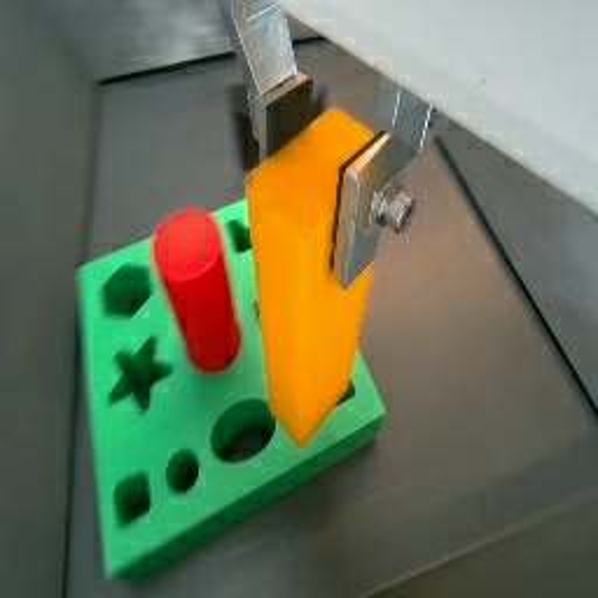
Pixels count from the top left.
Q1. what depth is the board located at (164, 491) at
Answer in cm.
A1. 28.1 cm

